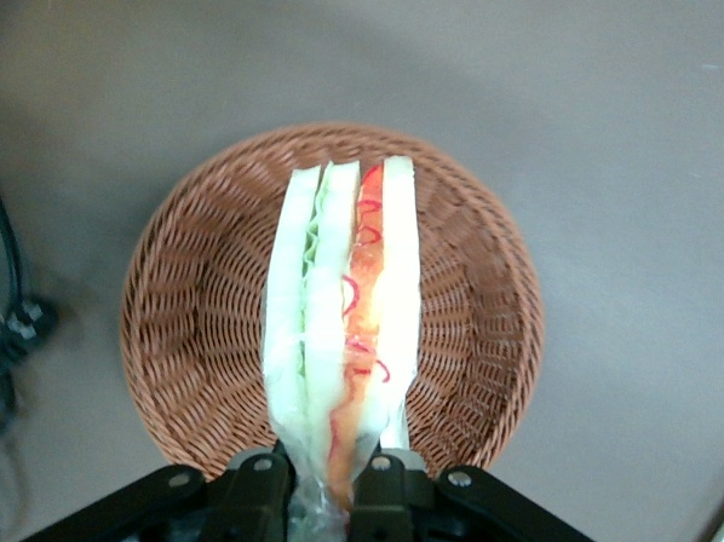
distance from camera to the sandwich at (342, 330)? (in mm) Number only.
133
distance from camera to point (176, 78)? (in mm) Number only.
361
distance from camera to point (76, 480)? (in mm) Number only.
389
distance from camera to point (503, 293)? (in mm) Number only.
336
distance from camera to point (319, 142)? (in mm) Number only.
312
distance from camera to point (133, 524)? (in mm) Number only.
94
